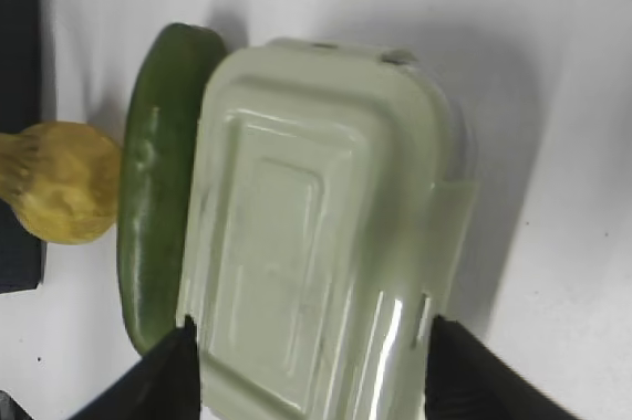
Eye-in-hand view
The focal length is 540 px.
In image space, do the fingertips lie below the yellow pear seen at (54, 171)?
yes
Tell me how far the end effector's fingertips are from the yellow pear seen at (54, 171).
22.3cm
